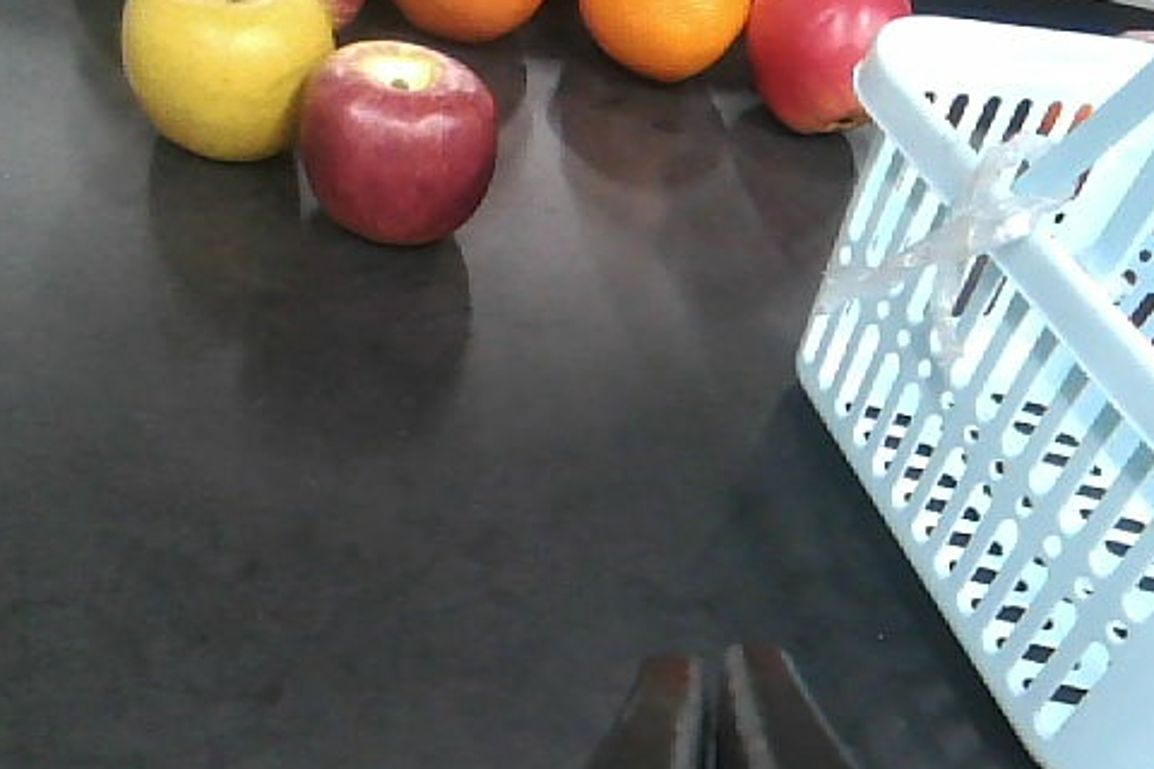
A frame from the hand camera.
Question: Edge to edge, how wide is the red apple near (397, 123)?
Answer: About 0.077 meters, judging by the image.

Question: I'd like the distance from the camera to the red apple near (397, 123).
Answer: 0.465 meters.

